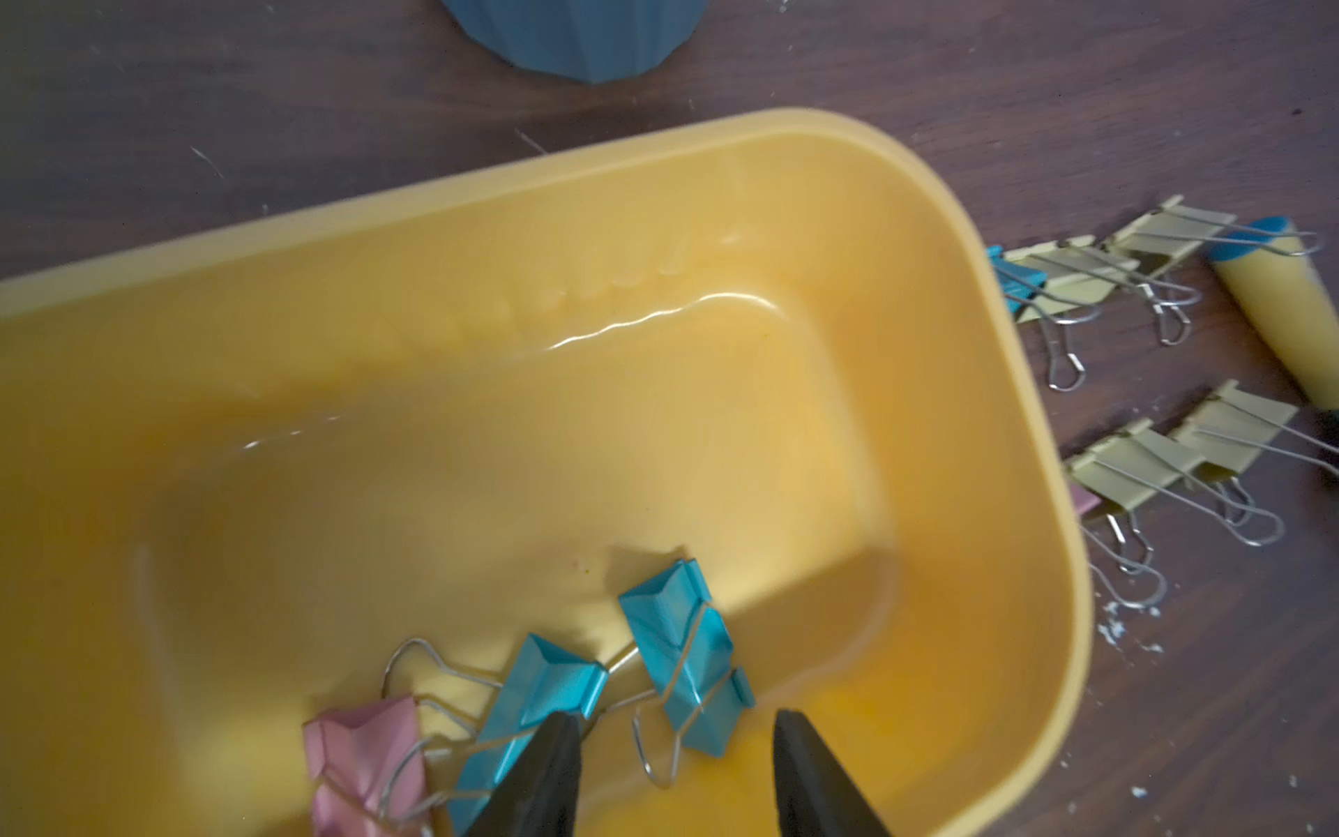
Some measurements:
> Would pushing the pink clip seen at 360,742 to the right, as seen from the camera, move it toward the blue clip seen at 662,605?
yes
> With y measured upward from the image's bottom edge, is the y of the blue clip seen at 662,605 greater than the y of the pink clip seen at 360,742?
yes
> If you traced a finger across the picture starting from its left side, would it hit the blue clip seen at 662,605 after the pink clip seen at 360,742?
yes
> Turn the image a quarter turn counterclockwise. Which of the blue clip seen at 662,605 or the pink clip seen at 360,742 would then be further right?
the pink clip
